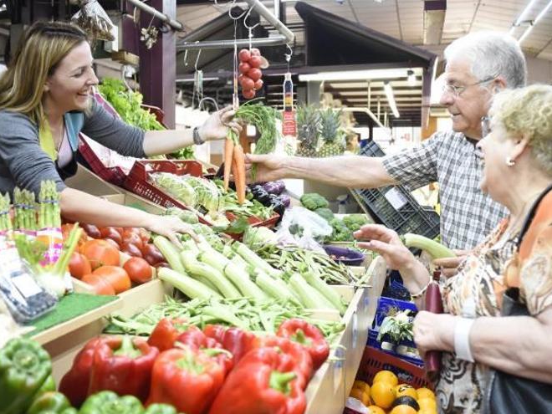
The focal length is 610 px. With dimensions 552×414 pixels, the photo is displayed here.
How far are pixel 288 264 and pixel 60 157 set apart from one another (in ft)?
4.29

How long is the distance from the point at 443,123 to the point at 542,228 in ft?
61.3

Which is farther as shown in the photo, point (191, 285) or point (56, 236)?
point (191, 285)

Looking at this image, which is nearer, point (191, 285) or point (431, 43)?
point (191, 285)

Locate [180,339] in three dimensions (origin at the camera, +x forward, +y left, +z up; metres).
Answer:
(1.68, 0.26, -0.37)

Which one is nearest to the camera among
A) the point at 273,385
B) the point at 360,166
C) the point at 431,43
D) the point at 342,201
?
the point at 273,385

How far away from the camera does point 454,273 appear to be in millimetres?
2641

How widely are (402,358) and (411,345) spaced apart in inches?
3.9

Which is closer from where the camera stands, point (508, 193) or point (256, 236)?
point (508, 193)

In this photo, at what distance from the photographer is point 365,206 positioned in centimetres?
559

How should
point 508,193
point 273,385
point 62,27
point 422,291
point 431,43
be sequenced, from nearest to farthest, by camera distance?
point 273,385, point 508,193, point 422,291, point 62,27, point 431,43

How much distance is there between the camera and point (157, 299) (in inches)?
101

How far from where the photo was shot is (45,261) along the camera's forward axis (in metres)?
1.94

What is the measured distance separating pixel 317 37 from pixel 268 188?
6.51 metres

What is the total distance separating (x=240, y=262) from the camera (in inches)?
117

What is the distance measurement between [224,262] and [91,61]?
1136 mm

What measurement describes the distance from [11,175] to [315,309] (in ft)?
5.08

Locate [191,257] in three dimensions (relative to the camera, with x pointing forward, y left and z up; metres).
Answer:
(2.73, 0.38, -0.22)

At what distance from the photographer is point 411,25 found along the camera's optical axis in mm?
16098

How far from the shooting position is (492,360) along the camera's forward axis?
1.74 m

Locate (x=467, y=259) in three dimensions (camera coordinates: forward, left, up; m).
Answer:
(2.11, -0.66, -0.18)

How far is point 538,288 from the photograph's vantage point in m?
1.61

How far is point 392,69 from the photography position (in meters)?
10.5
